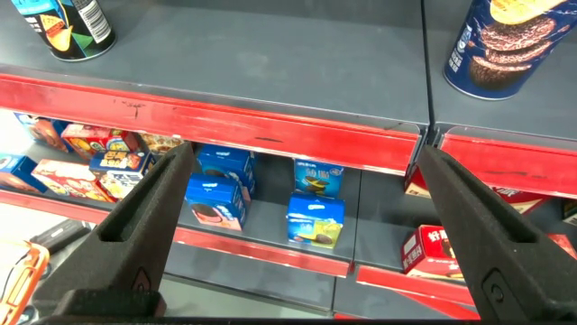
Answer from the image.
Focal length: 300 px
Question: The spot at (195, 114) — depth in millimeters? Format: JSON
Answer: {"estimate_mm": 285}

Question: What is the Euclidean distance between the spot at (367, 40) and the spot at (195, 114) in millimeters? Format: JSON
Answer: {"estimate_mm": 200}

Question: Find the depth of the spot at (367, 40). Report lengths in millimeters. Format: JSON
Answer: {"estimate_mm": 321}

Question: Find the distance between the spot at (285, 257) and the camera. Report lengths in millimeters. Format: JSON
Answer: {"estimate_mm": 649}

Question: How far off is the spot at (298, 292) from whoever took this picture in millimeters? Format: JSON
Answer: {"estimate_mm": 940}

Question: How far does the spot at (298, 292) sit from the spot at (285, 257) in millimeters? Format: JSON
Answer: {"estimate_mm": 360}

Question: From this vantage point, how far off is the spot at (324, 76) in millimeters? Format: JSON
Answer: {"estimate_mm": 290}

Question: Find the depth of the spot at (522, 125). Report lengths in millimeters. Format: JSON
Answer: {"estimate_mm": 243}

